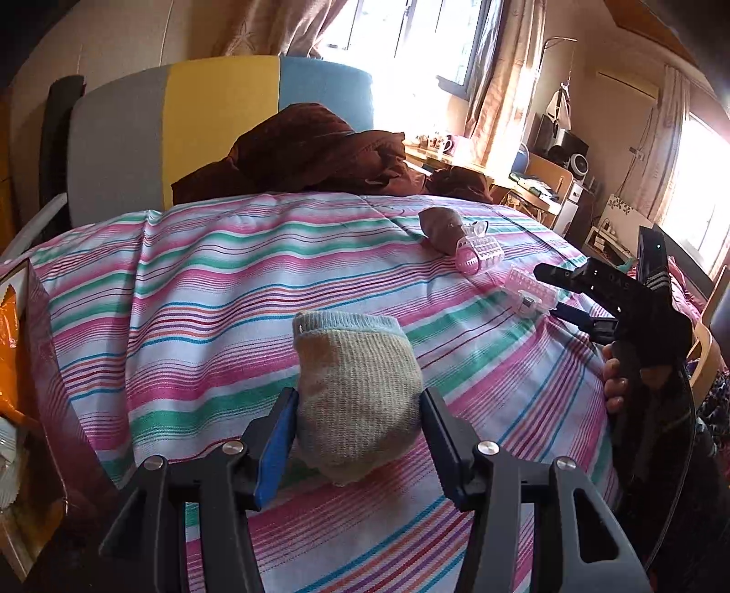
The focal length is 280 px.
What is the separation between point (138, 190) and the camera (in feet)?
1.952

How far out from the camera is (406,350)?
0.122 meters

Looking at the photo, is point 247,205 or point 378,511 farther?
point 247,205

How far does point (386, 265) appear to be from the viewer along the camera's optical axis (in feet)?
0.913

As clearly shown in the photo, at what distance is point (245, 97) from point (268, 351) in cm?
89.7

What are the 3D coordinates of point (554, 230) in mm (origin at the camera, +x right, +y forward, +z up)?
(1560, 1763, 712)

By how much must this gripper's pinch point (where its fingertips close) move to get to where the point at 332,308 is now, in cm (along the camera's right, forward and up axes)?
(-1.9, 8.0, 4.3)

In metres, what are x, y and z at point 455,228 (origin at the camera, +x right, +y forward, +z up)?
(0.111, 0.298, 0.105)

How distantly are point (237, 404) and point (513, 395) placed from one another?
0.178 m

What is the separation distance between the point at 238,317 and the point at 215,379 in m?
0.052

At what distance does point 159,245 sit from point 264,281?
14.9 cm

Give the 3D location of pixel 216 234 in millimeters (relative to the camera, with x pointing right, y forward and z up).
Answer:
(-142, 244, 84)

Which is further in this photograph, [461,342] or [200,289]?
[461,342]

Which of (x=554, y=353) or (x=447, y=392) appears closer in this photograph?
(x=447, y=392)

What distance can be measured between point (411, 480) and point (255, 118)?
0.967 m

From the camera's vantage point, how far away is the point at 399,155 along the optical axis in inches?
16.51

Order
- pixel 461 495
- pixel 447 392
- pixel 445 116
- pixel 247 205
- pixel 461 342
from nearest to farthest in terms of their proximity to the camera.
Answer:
1. pixel 461 495
2. pixel 447 392
3. pixel 461 342
4. pixel 247 205
5. pixel 445 116

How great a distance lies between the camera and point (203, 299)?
180mm

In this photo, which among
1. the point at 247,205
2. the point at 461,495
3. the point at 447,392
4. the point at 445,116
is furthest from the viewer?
the point at 445,116

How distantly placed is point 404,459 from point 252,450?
8.4cm

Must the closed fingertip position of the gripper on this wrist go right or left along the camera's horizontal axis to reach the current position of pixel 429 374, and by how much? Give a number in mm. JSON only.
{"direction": "right", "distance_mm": 46}

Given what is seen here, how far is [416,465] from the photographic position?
5.02 inches

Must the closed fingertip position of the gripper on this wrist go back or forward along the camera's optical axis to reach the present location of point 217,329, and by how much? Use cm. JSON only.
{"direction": "forward", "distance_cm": 3.8}

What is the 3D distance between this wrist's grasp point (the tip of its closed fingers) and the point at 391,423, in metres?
0.030

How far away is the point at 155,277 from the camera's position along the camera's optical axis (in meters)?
0.196

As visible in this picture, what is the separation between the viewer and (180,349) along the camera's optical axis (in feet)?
0.467

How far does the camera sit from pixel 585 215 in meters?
1.850
